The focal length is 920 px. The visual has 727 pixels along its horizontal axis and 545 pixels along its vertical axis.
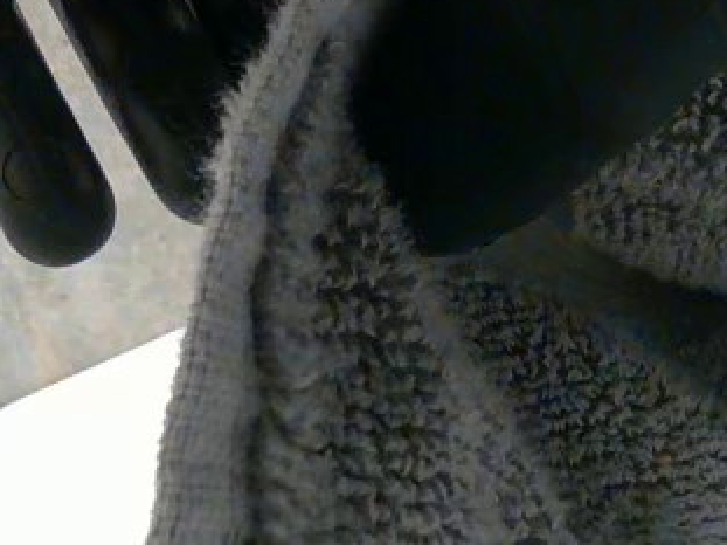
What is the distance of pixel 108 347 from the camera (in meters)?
0.668

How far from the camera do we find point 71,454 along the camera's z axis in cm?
50.9

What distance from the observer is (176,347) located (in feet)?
2.072

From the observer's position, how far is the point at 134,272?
0.659m

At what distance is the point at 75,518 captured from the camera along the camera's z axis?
0.425 meters

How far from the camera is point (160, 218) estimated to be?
0.653 metres

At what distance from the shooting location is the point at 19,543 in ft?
1.394

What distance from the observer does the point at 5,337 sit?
65.4 cm
